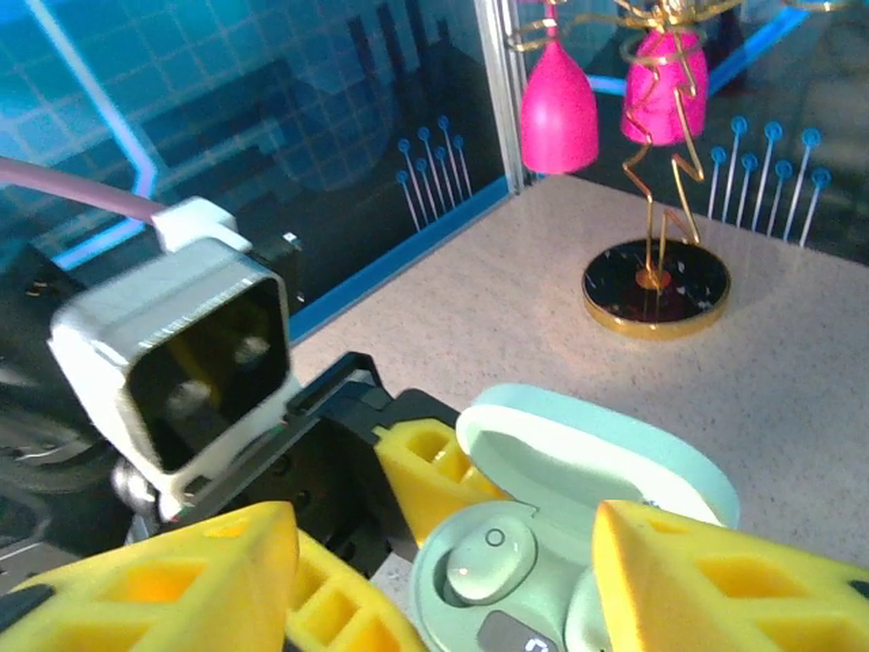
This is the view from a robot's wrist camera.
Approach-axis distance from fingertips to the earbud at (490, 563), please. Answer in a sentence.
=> The earbud at (490, 563) lies ahead of the gripper tips, along the gripper axis, by 0.6 inches.
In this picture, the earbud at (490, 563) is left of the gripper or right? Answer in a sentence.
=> From the hand's current position, the earbud at (490, 563) is to the right.
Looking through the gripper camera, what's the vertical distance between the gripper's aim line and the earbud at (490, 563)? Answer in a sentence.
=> In the gripper frame, the vertical correction needed to align with the earbud at (490, 563) is 1.1 inches down.
